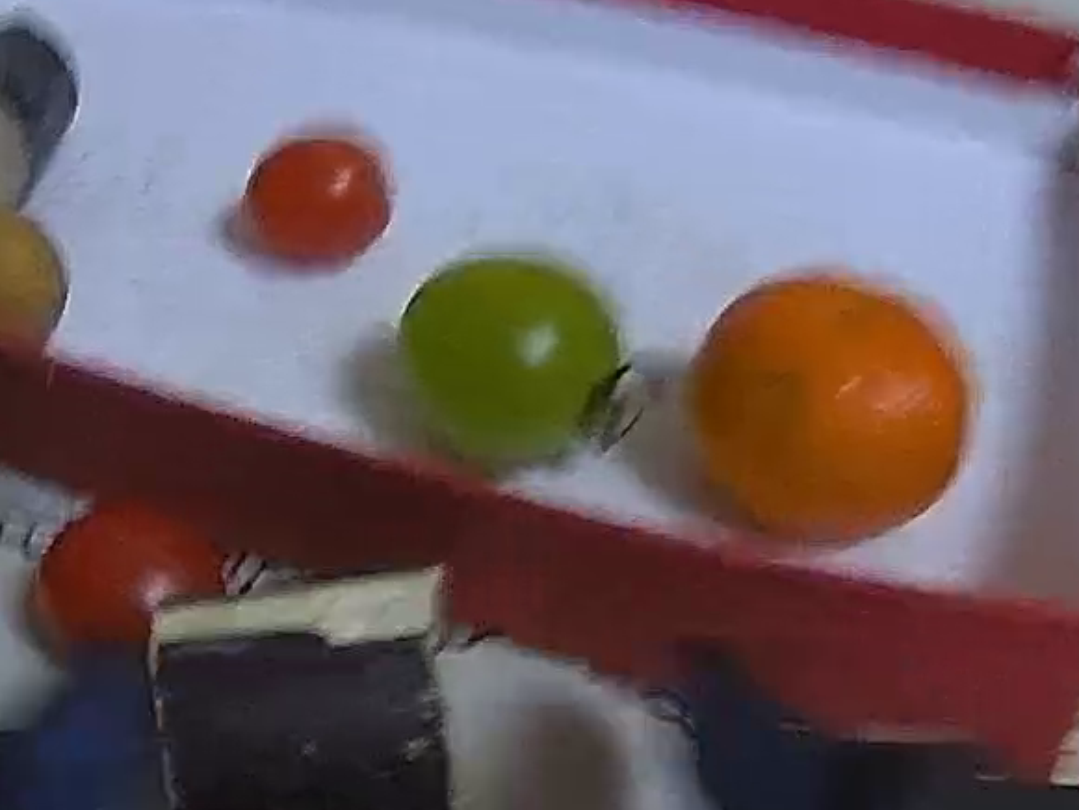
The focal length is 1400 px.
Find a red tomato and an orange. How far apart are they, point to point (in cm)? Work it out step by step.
Red tomato: at (129, 558), depth ≈ 17.7 cm
Orange: at (831, 407), depth ≈ 19.0 cm
Offset across the image ≈ 9.8 cm
Depth offset = 19.0 - 17.7 = 1.3 cm
Distance = √(offset across the image² + depth offset²) = √(9.8² + 1.3²) = 9.9 cm
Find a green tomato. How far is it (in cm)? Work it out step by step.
Pixel: (511, 348)
Edges: (466, 261), (562, 453)
Apparent size = √((562 - 466)² + (453 - 261)²) = 215 px
Real size ≈ 3.3 cm
Distance = focal length × real size / apparent size = 1400 × 3.3 / 215 = 21.5 cm
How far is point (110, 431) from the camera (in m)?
0.192
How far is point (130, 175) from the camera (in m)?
0.292
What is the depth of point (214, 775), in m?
0.147
